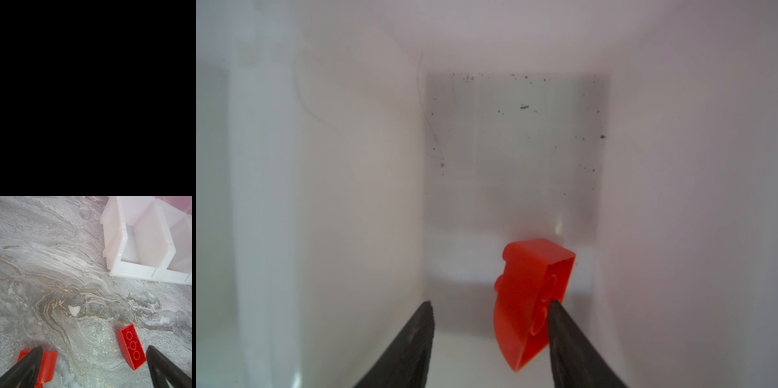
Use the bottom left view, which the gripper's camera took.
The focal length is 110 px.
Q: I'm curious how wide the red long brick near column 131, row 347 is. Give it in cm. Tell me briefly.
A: I'd say 3.8 cm.
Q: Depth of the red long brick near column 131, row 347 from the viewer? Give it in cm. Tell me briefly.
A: It's roughly 19.7 cm from the lens.
